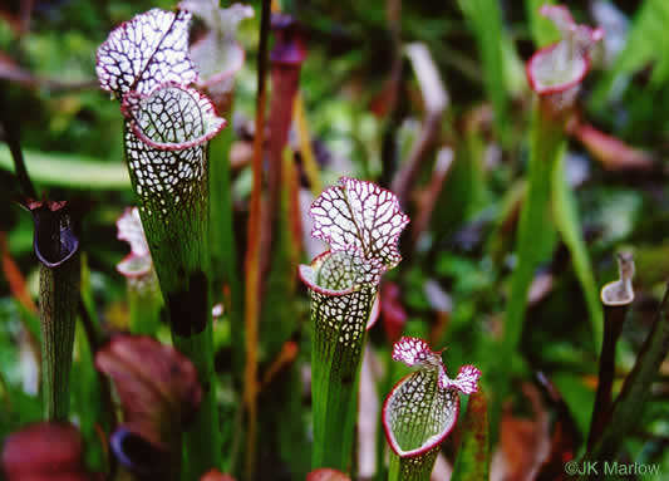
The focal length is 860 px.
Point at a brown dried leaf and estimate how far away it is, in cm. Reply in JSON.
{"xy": [151, 387], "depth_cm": 44.2}
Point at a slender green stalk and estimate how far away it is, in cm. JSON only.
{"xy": [532, 219], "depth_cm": 72.6}
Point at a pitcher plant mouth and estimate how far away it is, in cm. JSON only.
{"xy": [423, 399], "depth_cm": 51.5}
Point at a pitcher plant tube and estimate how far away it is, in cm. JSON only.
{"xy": [172, 186], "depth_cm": 48.4}
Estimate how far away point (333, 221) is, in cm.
50.9
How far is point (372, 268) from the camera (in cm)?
49.4
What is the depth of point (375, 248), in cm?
51.9
